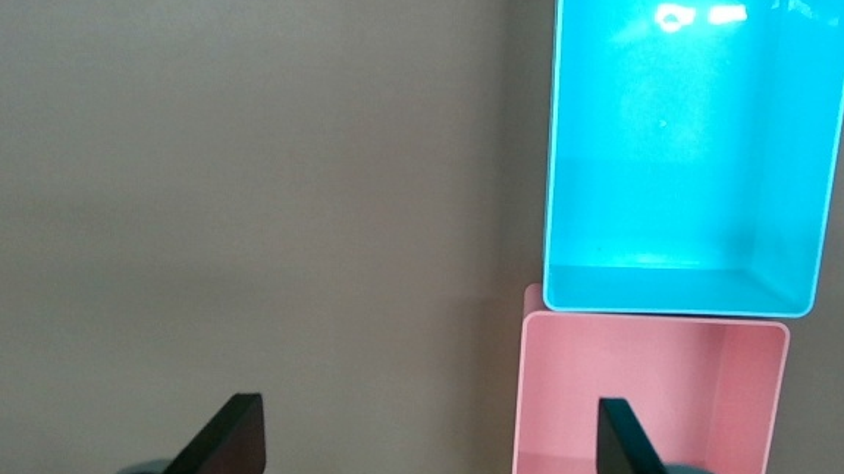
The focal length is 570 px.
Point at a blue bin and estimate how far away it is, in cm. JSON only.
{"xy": [706, 40], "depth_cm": 54.4}
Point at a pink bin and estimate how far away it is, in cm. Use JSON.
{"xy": [699, 380], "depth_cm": 61.8}
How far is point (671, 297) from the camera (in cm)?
52.7
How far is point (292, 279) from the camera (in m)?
0.609
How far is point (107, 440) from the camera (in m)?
0.658
